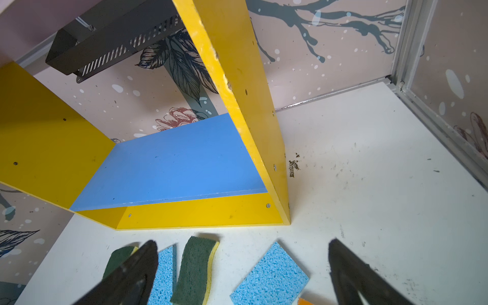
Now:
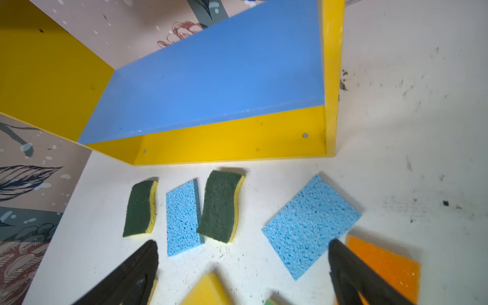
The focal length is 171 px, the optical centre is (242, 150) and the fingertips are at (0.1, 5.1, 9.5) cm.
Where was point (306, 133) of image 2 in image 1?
[269, 204]
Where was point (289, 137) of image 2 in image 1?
[255, 207]
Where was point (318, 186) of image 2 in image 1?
[276, 252]
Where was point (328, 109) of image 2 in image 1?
[271, 194]
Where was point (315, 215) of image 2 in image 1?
[274, 279]
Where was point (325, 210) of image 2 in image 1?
[282, 274]
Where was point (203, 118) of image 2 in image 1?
[185, 197]
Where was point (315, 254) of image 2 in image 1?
out of view
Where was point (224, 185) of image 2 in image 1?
[200, 251]
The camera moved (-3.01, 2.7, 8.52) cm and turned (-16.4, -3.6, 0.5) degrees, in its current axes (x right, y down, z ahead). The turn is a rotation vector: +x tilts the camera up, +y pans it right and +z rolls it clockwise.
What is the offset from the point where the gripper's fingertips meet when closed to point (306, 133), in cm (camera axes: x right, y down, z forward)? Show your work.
Same point in image 1: (269, 204)
Lens distortion: small
With the camera's turn undone = (269, 204) rotated by (16.4, 3.6, -0.5) degrees = (279, 153)
Disparity in x = 279 - 306 = -27 px
Pixels from centre = 279 - 242 = 37 px
Depth = (focal length · move right - pixels from centre · move ahead) / disparity = (171 · (-3.01) - 37 · 8.52) / (-27) = (-514.71 - 315.24) / (-27) = -829.95 / (-27) = 30.7 cm
Right of the camera ≈ 11.4 cm
Down from the camera ≈ -2.9 cm
Offset = (right, down, depth) - fingertips = (11.4, -2.9, 30.7) - (0.1, 5.1, 9.5) = (11.3, -8.0, 21.2) cm
Between the fingers? no
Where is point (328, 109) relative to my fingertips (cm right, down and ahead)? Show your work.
Same point in image 1: (271, 194)
Lens distortion: small
With the camera's turn undone = (271, 194) rotated by (16.4, 3.6, -0.5) degrees = (281, 144)
Disparity in x = 281 - 328 = -47 px
Pixels from centre = 281 - 242 = 39 px
Depth = (focal length · move right - pixels from centre · move ahead) / disparity = (171 · (-3.01) - 39 · 8.52) / (-47) = (-514.71 - 332.28) / (-47) = -846.99 / (-47) = 18.0 cm
Right of the camera ≈ 8.9 cm
Down from the camera ≈ -4.1 cm
Offset = (right, down, depth) - fingertips = (8.9, -4.1, 18.0) - (0.1, 5.1, 9.5) = (8.8, -9.2, 8.5) cm
Between the fingers? no
